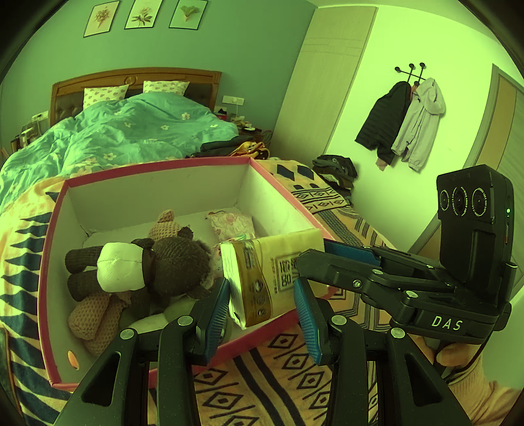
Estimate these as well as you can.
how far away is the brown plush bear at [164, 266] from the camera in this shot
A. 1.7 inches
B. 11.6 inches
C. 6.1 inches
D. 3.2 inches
C. 6.1 inches

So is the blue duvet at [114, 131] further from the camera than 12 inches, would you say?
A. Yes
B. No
A. Yes

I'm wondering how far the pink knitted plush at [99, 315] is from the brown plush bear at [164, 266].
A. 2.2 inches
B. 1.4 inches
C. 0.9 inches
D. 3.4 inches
D. 3.4 inches

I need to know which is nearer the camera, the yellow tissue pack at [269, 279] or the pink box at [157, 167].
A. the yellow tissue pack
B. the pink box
A. the yellow tissue pack

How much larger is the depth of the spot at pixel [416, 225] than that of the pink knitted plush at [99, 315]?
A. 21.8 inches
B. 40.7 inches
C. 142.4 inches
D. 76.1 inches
B. 40.7 inches

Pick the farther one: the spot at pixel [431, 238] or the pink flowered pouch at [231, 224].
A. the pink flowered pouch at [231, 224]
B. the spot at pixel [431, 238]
B. the spot at pixel [431, 238]

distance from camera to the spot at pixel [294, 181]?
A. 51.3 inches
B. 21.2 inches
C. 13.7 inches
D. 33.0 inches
B. 21.2 inches

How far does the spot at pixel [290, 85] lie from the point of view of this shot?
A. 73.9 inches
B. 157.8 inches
A. 73.9 inches

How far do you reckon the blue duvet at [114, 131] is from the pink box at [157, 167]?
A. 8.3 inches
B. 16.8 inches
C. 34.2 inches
C. 34.2 inches

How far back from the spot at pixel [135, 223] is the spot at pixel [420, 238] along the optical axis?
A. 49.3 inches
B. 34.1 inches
B. 34.1 inches

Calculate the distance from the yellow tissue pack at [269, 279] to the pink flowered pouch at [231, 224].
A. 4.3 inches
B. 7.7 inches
B. 7.7 inches

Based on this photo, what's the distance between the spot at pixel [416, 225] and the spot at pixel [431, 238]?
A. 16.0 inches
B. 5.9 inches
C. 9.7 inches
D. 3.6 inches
B. 5.9 inches

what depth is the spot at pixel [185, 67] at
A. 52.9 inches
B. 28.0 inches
A. 52.9 inches

